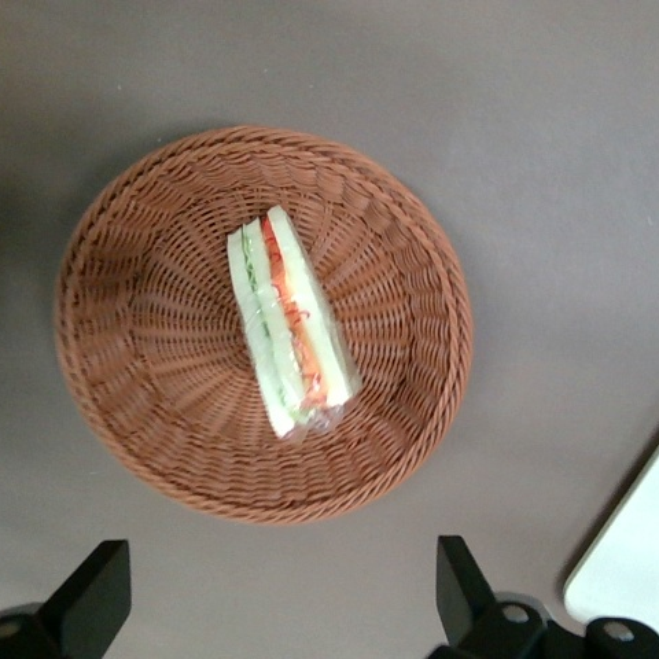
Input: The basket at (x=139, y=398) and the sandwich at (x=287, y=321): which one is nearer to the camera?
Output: The sandwich.
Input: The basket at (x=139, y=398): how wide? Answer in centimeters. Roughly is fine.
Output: About 29 centimeters.
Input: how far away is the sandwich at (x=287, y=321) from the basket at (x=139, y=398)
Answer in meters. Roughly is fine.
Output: About 0.17 meters.
